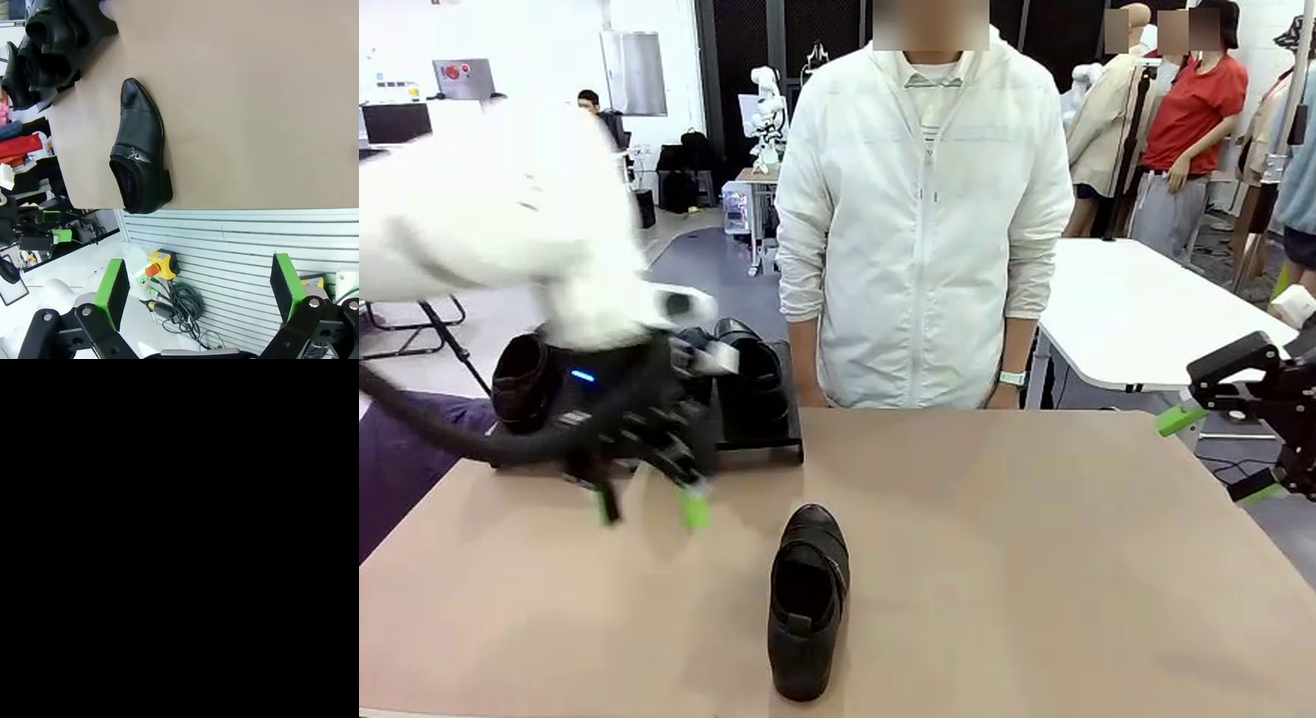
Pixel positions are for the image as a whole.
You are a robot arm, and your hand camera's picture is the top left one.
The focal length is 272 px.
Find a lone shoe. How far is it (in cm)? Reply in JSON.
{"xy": [139, 161], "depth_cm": 49.4}
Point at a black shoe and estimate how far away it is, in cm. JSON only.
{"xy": [49, 41], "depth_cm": 46.7}
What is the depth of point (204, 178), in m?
0.495
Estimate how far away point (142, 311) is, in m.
1.095
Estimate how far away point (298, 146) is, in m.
0.360
